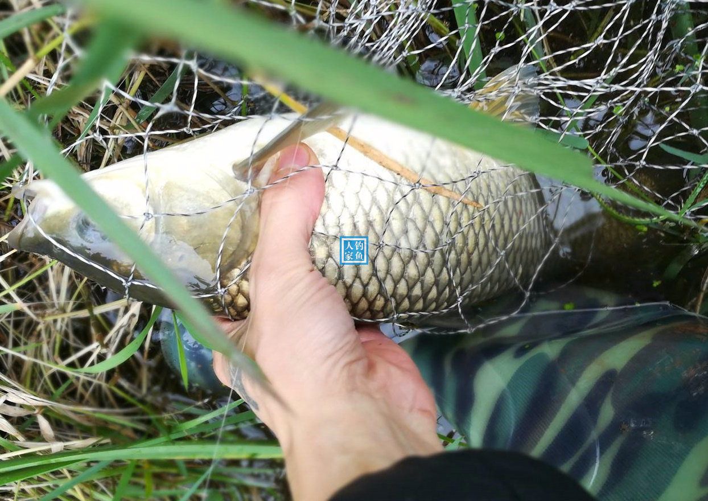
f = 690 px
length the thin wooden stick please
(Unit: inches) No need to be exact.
5 inches
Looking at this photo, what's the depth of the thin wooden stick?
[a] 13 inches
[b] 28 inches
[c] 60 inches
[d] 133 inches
a
